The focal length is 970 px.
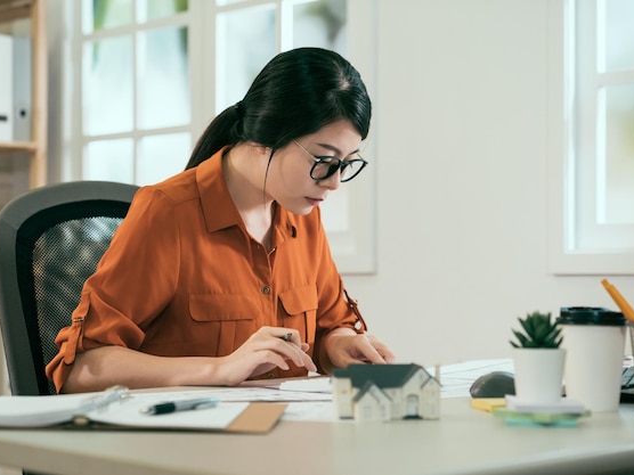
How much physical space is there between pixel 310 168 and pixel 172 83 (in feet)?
6.69

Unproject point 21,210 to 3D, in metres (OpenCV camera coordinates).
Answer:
(-0.50, -0.05, 1.65)

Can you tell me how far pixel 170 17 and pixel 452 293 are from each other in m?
1.61

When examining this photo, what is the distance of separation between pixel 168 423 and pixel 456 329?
5.66 ft

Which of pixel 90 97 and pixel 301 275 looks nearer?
pixel 301 275

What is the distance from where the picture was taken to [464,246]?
2612mm

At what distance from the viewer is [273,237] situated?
6.18 feet

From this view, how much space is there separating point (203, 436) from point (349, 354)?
0.86 metres

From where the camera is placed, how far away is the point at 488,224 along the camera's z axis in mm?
2566

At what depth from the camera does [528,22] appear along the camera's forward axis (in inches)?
98.7

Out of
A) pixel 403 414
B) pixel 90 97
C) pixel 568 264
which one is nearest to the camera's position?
pixel 403 414

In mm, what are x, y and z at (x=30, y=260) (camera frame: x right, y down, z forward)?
(-477, 38, 1626)

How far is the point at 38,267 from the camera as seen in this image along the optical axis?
5.37 ft

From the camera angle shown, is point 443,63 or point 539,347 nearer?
point 539,347

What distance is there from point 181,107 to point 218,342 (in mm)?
2059

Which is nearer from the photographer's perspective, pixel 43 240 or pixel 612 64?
pixel 43 240

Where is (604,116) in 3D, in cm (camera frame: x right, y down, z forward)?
(73, -31, 245)

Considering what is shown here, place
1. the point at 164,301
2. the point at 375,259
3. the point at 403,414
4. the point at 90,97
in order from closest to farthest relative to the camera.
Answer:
the point at 403,414
the point at 164,301
the point at 375,259
the point at 90,97

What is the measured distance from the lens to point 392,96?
2.79m

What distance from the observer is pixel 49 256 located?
167 cm

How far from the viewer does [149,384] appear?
4.82ft

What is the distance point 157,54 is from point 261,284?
7.00ft

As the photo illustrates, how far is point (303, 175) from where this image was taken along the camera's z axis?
176cm
